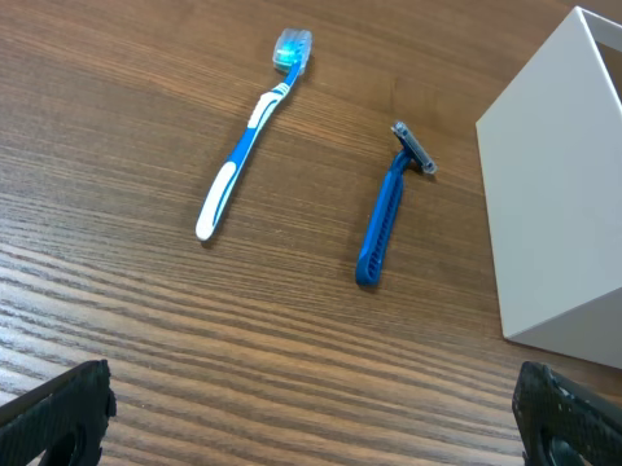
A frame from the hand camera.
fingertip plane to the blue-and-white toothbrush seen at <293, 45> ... 25.9 cm.
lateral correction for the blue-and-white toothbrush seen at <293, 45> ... Left.
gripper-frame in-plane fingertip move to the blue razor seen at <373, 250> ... 3.3 cm right, 3.8 cm down.
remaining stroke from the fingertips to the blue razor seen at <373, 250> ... 13.3 cm.
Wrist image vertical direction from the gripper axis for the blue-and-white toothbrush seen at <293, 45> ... Up.
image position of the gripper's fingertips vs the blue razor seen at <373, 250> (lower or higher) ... Lower.
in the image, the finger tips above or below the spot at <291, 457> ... Above.
